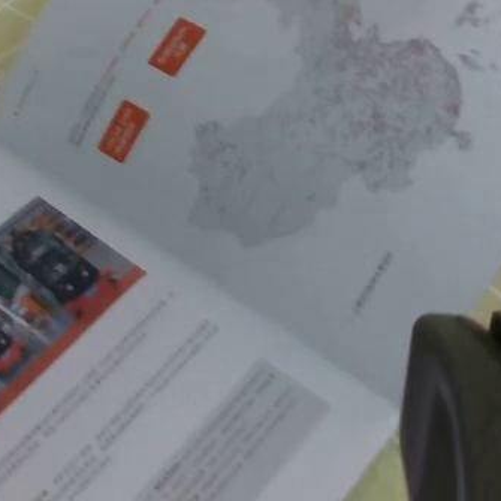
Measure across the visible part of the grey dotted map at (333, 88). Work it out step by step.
Actual span ≈ 13.1 cm
Edge pixels: (192, 159), (429, 40)
Span in the image = √((429 - 192)² + (159 - 40)²) = 265 px
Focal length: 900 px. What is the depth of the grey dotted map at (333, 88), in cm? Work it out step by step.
Distance = focal length · actual span / span in the image = 900 · 13.1 / 265 = 44.5 cm
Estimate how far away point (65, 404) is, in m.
0.420
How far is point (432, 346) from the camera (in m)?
0.102
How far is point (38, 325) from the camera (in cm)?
45.0
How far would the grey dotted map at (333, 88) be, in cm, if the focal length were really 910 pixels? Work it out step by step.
Distance = focal length · actual span / span in the image = 910 · 13.1 / 265 = 45.0 cm
